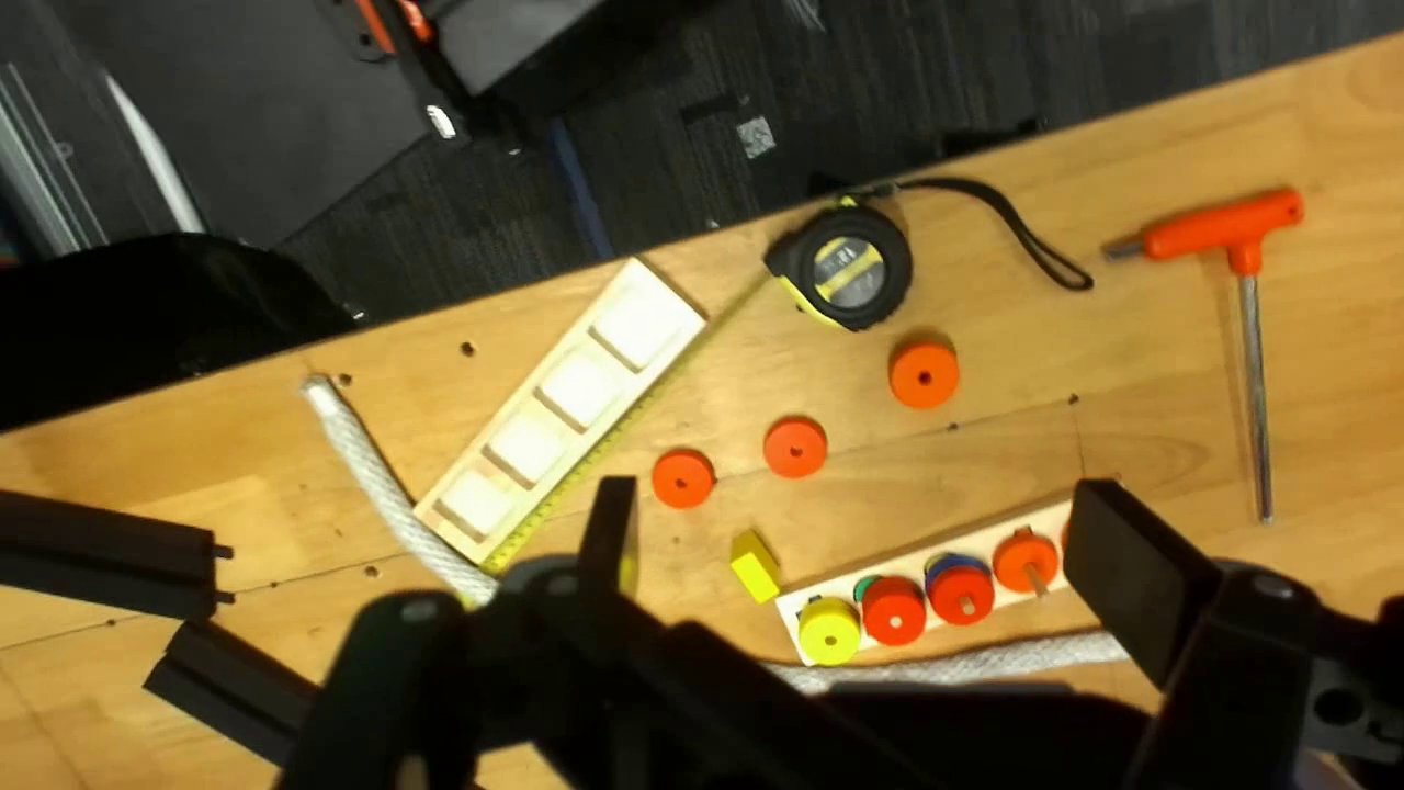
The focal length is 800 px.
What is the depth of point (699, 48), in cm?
124.7
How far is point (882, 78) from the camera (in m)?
1.247
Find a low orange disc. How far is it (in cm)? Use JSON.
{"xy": [796, 446], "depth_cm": 47.0}
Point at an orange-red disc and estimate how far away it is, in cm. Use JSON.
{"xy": [684, 478], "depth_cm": 48.5}
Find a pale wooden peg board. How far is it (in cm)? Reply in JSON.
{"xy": [636, 327], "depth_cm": 45.8}
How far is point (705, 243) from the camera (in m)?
0.441
